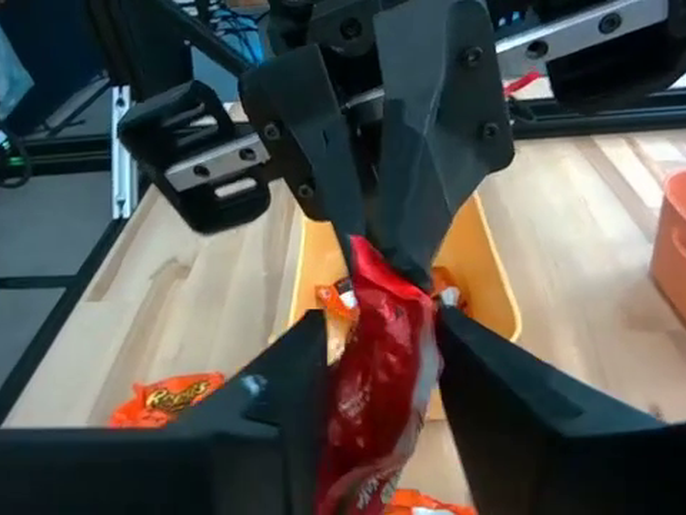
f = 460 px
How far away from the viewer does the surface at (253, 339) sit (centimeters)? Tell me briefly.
Depth: 36.9 centimetres.
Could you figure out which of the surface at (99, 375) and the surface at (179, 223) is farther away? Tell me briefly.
The surface at (179, 223) is the farther one.
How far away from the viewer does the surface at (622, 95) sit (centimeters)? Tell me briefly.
15.1 centimetres.
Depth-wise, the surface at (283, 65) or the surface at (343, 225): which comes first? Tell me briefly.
The surface at (343, 225) is in front.
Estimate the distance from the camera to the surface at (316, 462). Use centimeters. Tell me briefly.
Depth: 8.5 centimetres.
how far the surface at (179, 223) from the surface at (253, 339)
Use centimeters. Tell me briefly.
Roughly 19.7 centimetres in a straight line.
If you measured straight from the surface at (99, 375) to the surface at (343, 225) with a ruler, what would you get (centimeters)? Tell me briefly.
It's about 32.9 centimetres.
